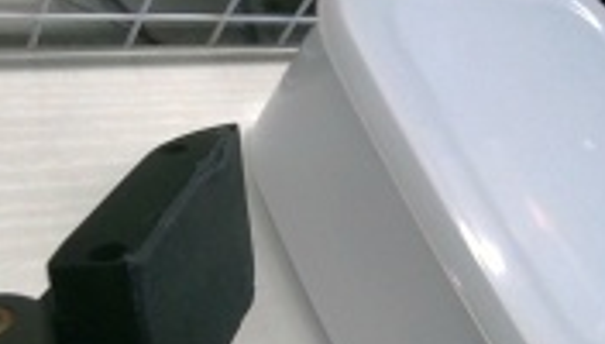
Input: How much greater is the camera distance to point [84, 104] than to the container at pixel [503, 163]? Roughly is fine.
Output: about 4 inches
